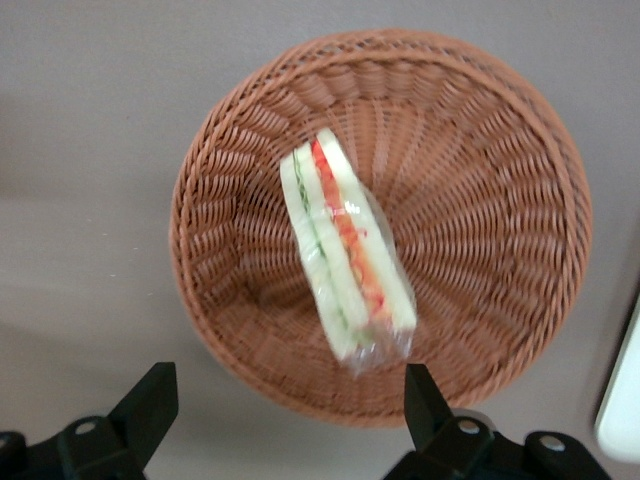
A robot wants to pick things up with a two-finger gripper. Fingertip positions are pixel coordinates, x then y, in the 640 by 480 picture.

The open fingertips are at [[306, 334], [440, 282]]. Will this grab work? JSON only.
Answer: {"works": true}

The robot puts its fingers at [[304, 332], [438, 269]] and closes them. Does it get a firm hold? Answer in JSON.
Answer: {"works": true}

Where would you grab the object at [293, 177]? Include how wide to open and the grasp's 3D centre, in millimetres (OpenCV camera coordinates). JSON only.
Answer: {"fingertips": [[286, 289], [437, 301]], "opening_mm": 90, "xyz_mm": [23, 30, 230]}

